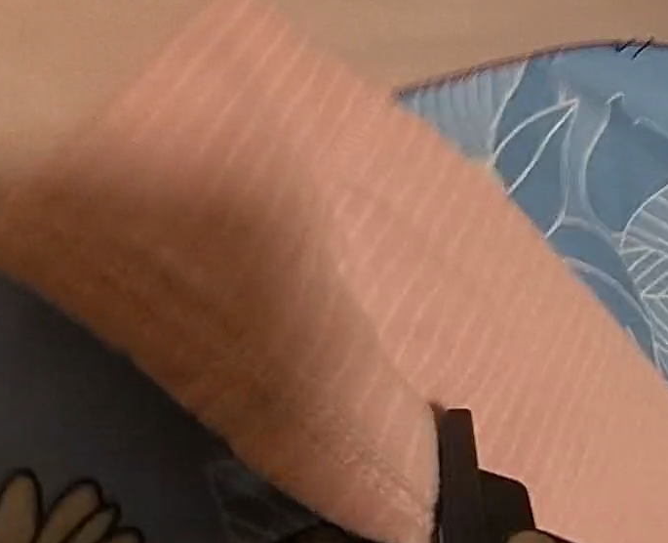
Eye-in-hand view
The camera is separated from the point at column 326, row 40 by 14.6 centimeters.
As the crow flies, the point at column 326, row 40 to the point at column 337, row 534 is 11.7 centimeters.
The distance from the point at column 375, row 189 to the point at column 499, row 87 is 6.6 centimeters.
